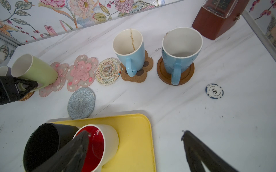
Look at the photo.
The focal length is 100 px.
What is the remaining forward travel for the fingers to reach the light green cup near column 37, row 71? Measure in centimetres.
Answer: Still 25.2 cm.
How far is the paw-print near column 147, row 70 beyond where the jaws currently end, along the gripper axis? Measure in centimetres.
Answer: I'd say 24.3 cm.
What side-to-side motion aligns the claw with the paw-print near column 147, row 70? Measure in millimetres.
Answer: It comes to 47 mm right.
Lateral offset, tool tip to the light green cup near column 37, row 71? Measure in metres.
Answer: For the light green cup near column 37, row 71: 0.330 m left.
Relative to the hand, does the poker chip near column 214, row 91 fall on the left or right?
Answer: Hmm, right.
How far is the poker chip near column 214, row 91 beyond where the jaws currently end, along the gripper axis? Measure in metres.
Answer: Looks like 0.156 m.
